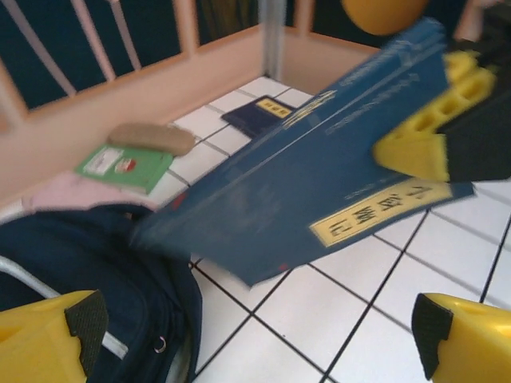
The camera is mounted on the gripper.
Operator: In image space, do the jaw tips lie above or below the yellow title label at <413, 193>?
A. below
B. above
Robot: A.
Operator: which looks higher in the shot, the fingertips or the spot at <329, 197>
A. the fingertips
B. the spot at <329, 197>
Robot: B.
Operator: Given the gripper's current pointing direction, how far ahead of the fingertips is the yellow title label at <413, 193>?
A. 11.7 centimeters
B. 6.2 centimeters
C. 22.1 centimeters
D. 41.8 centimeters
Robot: A.
